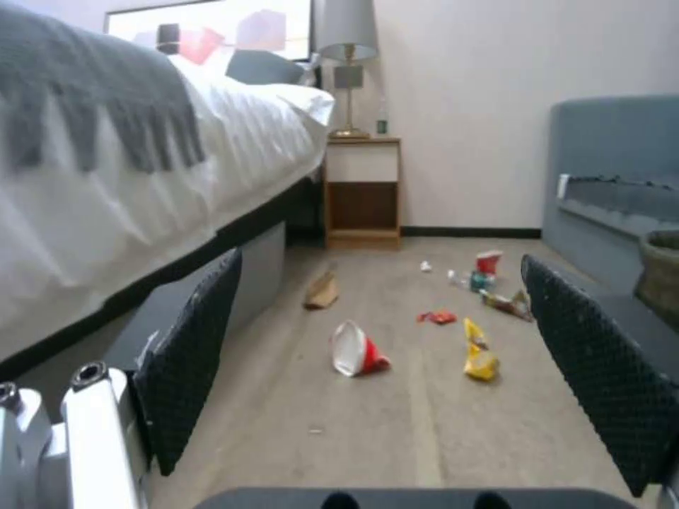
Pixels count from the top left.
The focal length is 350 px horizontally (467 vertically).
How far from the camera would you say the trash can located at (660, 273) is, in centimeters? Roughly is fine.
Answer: Approximately 59 cm.
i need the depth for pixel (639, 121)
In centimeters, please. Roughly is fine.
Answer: The depth is 162 cm.
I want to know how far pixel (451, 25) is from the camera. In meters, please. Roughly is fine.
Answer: Its depth is about 1.82 m.
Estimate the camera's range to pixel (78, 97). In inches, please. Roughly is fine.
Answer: 17 in.
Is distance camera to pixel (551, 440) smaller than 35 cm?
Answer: Nope
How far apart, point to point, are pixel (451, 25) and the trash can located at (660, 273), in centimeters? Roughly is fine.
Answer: Somewhere around 155 cm.
